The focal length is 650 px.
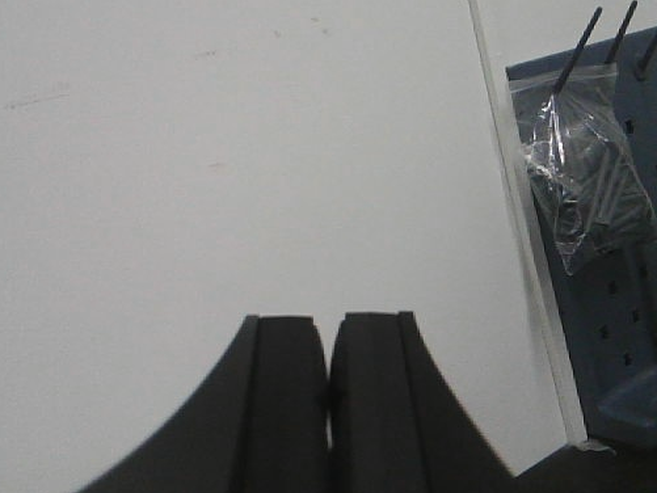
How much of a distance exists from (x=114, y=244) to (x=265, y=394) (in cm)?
60.4

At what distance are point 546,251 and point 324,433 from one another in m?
0.890

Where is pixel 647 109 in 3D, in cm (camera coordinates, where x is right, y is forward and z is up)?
(49.0, 99.6, 21.1)

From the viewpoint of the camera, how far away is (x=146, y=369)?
690mm

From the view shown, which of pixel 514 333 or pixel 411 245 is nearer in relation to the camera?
pixel 411 245

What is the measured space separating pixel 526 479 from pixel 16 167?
2.502 feet

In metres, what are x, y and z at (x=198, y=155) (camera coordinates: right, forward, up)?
(-0.140, 0.700, 0.099)

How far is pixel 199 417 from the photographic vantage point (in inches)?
3.50

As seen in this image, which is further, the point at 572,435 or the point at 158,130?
the point at 572,435

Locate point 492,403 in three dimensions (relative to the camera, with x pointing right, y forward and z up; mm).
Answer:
(227, 922, -216)

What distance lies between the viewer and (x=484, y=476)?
82mm

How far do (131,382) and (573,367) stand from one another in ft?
2.050

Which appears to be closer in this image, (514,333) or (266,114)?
(266,114)

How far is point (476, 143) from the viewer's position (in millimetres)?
885

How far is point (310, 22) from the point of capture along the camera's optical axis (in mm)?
754

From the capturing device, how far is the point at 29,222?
2.050ft

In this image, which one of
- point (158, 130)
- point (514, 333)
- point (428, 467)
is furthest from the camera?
point (514, 333)

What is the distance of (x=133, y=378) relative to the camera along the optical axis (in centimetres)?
68.3

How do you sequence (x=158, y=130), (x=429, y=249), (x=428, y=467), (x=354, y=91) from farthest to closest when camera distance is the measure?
(x=429, y=249) → (x=354, y=91) → (x=158, y=130) → (x=428, y=467)

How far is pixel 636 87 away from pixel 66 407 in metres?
0.892

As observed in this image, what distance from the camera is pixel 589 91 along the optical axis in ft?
3.007

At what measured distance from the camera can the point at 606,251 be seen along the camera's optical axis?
0.885m

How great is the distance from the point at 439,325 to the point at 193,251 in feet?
1.154
